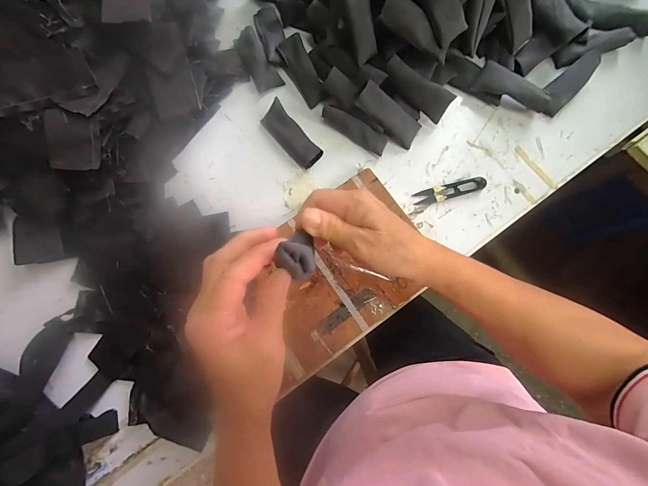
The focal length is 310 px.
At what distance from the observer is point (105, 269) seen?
423 millimetres

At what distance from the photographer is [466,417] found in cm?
29.7

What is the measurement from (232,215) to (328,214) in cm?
24.1

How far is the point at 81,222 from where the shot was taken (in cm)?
41.3

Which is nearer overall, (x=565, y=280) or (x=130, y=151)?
(x=130, y=151)

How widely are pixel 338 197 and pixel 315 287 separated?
0.634 ft

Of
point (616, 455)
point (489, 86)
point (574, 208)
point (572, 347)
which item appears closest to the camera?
point (616, 455)

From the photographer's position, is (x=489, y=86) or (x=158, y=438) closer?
(x=158, y=438)

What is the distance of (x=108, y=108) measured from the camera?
0.393 metres

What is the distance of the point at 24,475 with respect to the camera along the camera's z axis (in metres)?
0.303

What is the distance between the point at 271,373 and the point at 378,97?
370 mm

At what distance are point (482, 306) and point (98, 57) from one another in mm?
513

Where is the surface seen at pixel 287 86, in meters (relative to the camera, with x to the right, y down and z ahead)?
(-0.056, -0.242, 0.480)

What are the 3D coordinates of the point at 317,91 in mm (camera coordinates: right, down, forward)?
(-9, -222, 455)

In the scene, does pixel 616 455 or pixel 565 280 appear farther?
pixel 565 280

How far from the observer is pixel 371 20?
39.6 centimetres

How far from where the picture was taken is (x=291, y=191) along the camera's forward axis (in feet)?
1.470

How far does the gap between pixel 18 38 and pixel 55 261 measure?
274 mm

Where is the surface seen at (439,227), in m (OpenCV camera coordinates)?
(0.160, -0.021, 0.434)

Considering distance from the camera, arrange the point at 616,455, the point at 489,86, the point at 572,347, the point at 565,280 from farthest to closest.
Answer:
the point at 565,280, the point at 489,86, the point at 572,347, the point at 616,455

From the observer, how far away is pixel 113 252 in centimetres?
42.6

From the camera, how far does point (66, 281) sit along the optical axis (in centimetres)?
42.9

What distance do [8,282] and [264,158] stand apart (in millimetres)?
397
